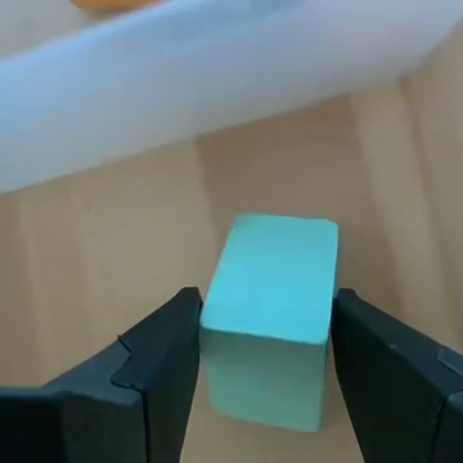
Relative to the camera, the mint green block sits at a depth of 0.095 meters.
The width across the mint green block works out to 0.028 meters.
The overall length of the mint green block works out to 0.055 meters.
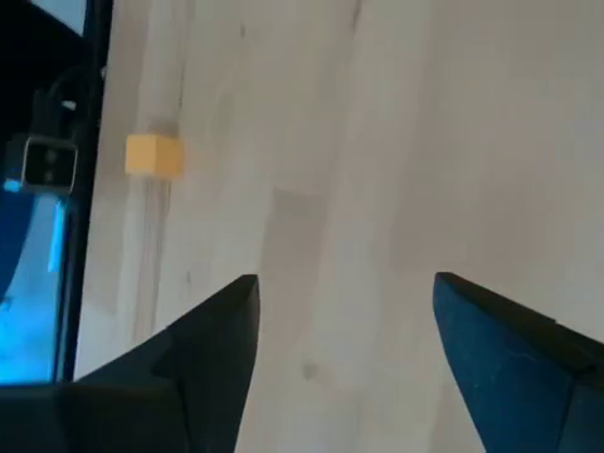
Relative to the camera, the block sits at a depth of 0.314 meters.
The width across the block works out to 0.043 meters.
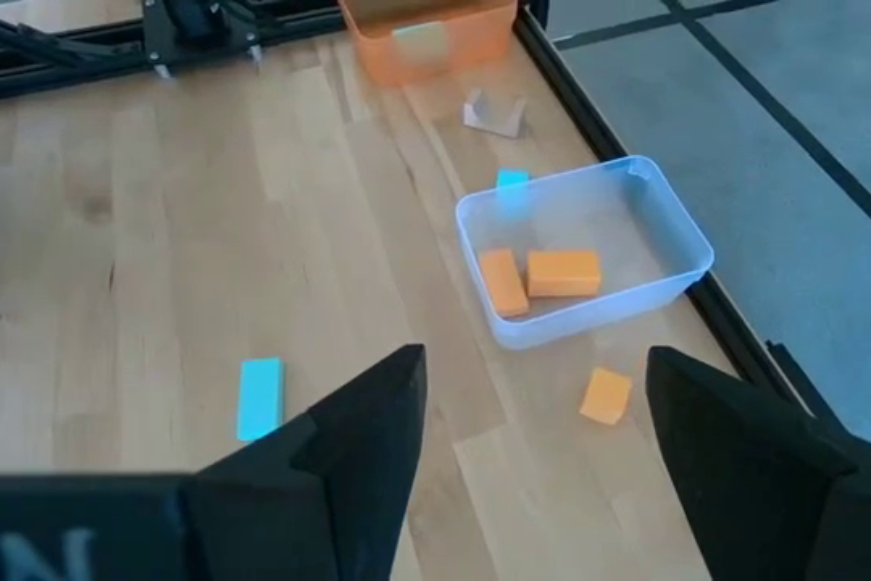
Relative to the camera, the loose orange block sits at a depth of 0.399 meters.
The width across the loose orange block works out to 0.032 meters.
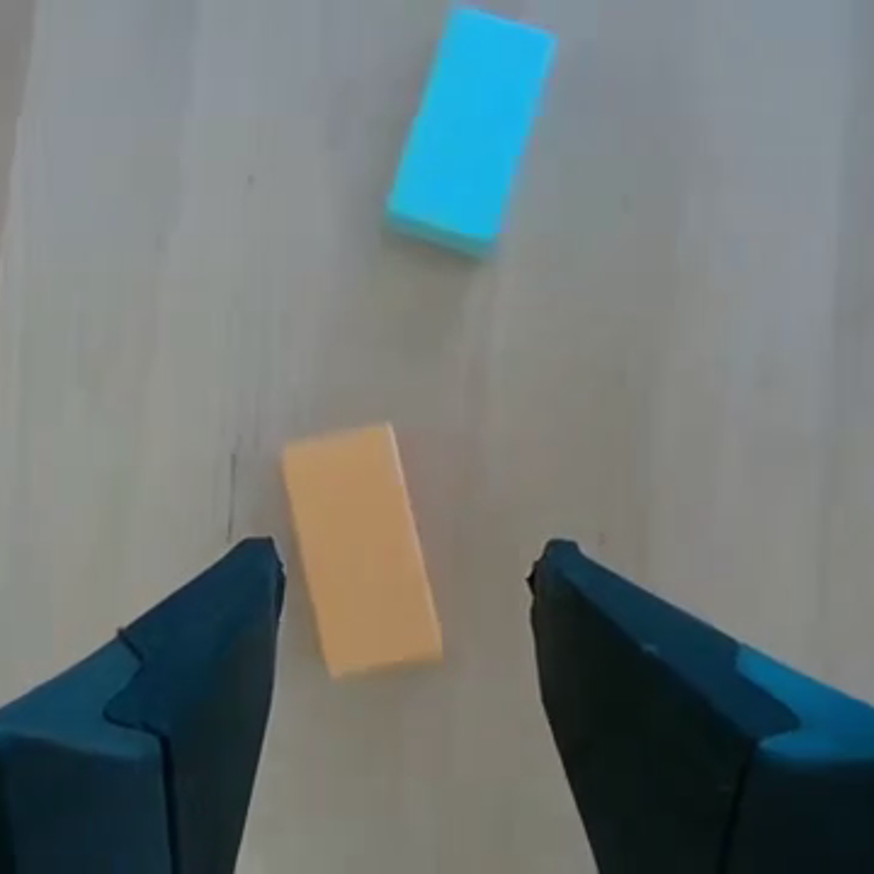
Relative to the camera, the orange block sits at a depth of 0.206 meters.
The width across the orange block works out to 0.032 meters.
